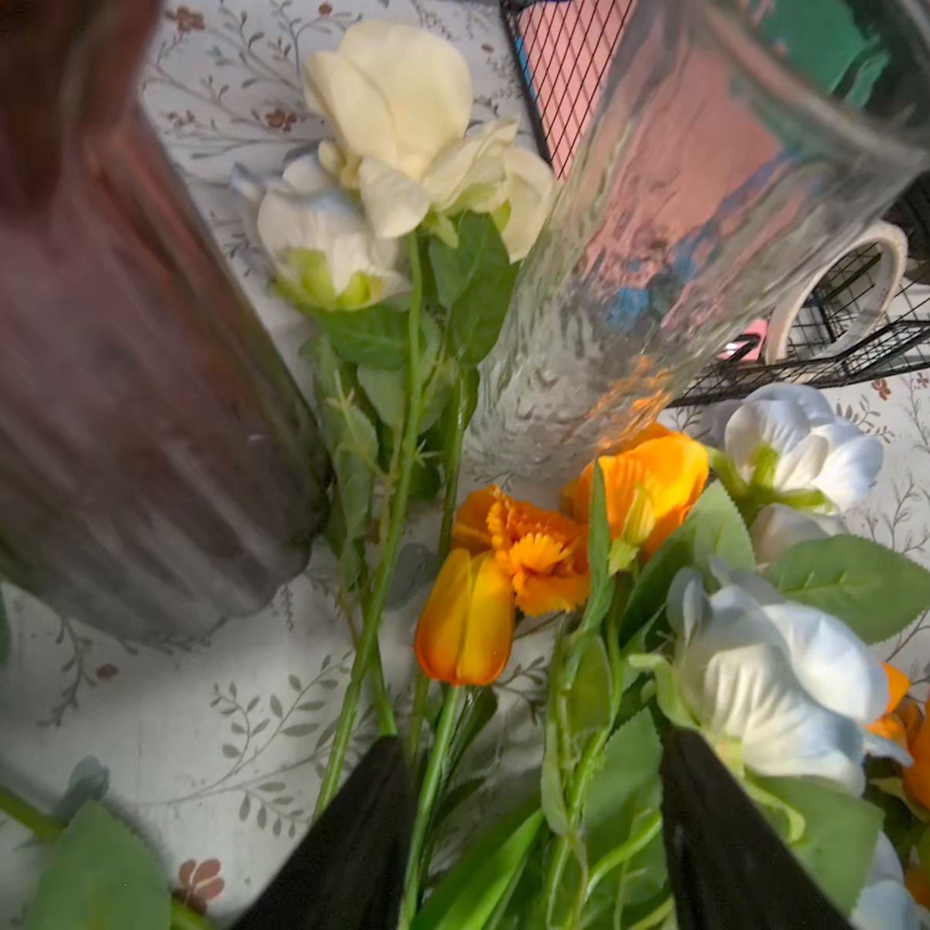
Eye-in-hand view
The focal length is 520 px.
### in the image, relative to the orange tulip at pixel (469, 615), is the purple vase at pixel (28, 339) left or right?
left

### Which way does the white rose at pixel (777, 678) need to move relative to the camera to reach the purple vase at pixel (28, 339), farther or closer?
closer

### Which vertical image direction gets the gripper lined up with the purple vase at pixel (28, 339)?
up

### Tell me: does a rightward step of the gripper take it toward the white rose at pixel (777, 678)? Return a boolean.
true

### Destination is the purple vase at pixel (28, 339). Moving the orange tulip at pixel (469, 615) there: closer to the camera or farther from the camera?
closer

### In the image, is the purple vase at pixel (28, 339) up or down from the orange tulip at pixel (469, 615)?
up

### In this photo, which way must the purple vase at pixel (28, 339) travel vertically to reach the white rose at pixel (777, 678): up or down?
down

